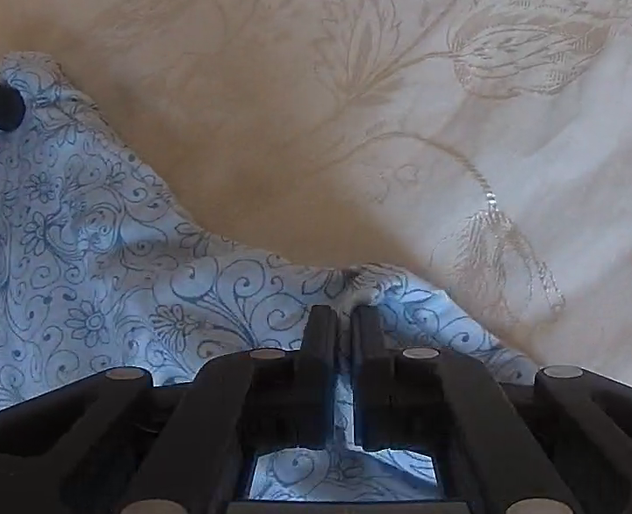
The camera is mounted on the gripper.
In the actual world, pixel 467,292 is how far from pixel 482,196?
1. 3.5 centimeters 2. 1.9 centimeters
1
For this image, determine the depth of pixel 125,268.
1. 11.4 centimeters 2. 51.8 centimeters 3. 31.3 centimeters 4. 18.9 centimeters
4
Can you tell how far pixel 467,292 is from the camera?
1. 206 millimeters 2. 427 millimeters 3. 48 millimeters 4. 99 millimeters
1
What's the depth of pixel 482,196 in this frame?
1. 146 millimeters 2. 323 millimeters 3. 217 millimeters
3
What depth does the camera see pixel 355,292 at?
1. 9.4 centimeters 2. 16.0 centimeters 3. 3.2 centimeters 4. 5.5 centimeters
2
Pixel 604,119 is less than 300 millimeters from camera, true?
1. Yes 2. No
1
